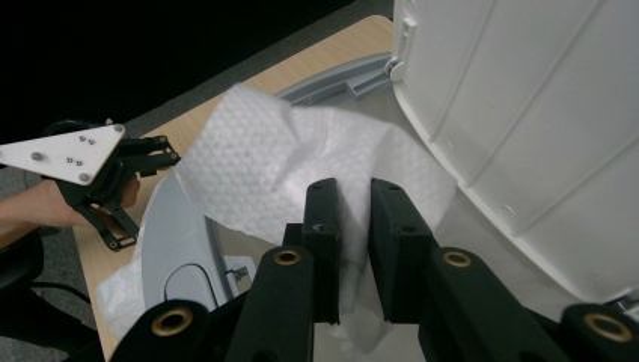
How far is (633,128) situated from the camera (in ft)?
0.314

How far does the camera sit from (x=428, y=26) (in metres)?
0.154

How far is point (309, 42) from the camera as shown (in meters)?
1.457

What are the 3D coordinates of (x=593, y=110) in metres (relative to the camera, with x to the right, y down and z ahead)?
(0.088, -0.022, 0.104)

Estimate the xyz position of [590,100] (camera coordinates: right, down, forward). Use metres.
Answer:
(0.086, -0.026, 0.104)

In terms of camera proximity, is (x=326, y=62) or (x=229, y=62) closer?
(x=326, y=62)

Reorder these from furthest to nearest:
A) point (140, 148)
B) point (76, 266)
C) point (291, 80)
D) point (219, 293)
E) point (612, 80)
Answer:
point (76, 266) → point (291, 80) → point (140, 148) → point (219, 293) → point (612, 80)

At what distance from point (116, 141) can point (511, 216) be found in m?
0.305

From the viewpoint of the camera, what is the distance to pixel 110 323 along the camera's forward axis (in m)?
0.150

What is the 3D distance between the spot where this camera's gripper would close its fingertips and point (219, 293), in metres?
0.064

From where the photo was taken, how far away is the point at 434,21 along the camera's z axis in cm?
15.0

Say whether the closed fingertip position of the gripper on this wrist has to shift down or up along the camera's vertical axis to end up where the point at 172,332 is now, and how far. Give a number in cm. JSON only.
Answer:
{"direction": "down", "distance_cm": 1.8}

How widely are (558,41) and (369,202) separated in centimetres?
8.1

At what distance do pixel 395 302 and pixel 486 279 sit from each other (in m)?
0.022

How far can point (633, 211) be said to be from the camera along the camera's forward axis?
0.342 ft

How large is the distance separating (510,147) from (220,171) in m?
0.121

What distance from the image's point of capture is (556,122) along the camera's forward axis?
11.7 cm

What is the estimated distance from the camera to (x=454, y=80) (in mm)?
154

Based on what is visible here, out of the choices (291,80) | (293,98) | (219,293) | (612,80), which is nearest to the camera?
(612,80)

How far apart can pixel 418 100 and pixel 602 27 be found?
94 millimetres

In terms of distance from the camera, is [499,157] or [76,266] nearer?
[499,157]

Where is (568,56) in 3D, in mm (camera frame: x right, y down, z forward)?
(80, -40, 104)

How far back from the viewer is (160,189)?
16.7 centimetres

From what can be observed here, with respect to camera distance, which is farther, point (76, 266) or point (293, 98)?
point (76, 266)

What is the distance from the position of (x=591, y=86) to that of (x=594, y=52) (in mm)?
11

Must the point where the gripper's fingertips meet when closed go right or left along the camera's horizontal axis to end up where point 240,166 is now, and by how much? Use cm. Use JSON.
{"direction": "left", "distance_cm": 3.9}

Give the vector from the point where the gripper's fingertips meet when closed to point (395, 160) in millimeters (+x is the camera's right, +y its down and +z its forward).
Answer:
(21, -14, 17)
